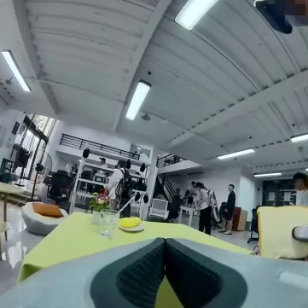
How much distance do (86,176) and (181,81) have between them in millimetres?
3108

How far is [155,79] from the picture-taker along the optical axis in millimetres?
2219

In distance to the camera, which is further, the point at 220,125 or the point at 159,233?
the point at 220,125

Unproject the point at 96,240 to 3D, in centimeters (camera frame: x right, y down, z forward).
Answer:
(-21.1, 29.8, 37.7)

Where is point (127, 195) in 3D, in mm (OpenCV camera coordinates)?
(-496, 742, 2264)

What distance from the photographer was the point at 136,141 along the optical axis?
4.283 m

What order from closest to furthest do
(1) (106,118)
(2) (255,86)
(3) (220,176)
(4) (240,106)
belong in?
1. (2) (255,86)
2. (4) (240,106)
3. (1) (106,118)
4. (3) (220,176)

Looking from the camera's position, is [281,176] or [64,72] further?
[281,176]

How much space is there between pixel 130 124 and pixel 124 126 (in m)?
0.317

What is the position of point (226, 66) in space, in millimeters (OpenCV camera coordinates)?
(1033, -1354, 1607)

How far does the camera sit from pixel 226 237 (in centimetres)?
311.8

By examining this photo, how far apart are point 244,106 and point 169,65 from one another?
1.518 meters

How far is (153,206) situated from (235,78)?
3378mm

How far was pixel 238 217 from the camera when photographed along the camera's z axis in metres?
4.238

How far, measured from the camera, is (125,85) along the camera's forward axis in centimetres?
222.2

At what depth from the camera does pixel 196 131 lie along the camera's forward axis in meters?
3.291

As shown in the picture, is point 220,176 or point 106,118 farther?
point 220,176

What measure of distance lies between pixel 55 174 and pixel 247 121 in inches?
199.24

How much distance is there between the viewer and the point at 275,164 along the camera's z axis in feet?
12.996

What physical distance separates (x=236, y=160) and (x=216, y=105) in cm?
308.4

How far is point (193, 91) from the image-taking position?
2279 mm

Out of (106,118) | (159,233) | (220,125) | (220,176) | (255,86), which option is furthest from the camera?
(220,176)

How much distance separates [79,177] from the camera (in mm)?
3095
